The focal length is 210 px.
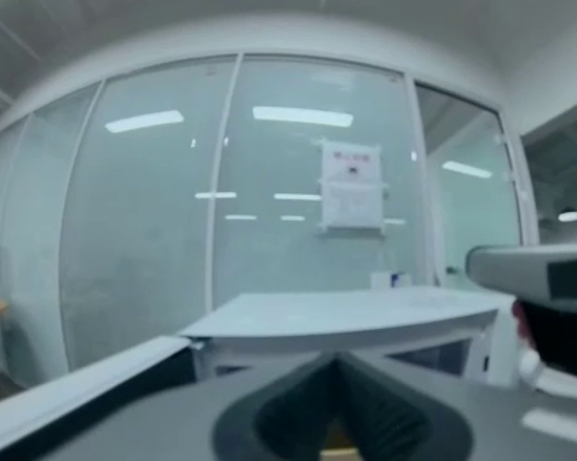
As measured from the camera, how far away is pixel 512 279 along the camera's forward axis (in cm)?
7.1

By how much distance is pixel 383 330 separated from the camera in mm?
166

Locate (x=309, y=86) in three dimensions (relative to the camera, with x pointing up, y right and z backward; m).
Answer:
(0.834, 0.094, -1.127)

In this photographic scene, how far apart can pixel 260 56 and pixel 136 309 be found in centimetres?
156.7

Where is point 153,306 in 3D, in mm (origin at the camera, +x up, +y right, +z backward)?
(-349, -663, -952)

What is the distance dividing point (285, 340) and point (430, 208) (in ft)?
3.673

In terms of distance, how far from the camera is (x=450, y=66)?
1.196 metres

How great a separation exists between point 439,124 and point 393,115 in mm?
488

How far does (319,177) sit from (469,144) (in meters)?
1.277

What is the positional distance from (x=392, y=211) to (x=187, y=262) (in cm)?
101.4

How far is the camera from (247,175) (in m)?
1.035

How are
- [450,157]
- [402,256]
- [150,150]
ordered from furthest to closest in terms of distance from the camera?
[450,157] → [150,150] → [402,256]

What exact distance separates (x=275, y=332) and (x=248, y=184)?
3.037ft

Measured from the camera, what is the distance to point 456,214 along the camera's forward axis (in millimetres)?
1203

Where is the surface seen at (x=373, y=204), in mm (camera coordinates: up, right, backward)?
(135, 413, -994)

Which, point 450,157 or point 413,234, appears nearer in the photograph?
point 413,234

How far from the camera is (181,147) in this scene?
1.078 m

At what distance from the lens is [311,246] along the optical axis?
3.184 feet

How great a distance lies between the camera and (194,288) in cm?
95.5

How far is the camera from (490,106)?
1132mm

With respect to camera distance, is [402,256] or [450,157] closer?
[402,256]

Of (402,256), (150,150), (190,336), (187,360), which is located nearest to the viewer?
(187,360)

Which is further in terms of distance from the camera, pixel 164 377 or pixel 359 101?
pixel 359 101
